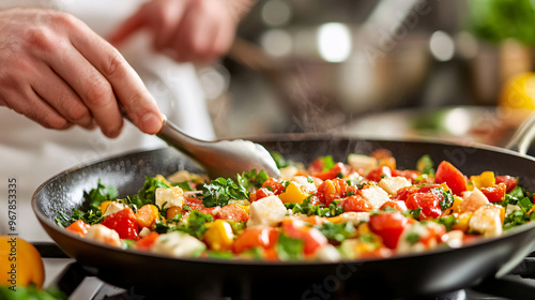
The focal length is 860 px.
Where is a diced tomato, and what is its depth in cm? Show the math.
Position in the image: (255, 239)
Opposite edges: (232, 244), (277, 233)
Size in pixels = sqrt((277 - 232)^2 + (244 - 233)^2) = 46 px
Actual size ≈ 2.4 cm
Depth = focal length * actual size / size in pixels = 860 * 2.4 / 46 = 44.9 cm
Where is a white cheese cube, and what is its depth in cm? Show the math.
Position in the image: (178, 244)
Opposite edges: (153, 244), (205, 246)
Size in pixels = sqrt((205 - 153)^2 + (246 - 244)^2) = 52 px
Actual size ≈ 2.7 cm
Depth = focal length * actual size / size in pixels = 860 * 2.7 / 52 = 44.7 cm
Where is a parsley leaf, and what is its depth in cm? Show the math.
Position in the image: (316, 208)
Opposite edges: (285, 205), (344, 210)
Size in pixels = sqrt((344 - 285)^2 + (210 - 205)^2) = 59 px
Actual size ≈ 3.6 cm
Depth = focal length * actual size / size in pixels = 860 * 3.6 / 59 = 52.5 cm
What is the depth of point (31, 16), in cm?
53.9
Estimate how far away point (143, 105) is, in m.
0.534
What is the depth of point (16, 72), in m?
0.527
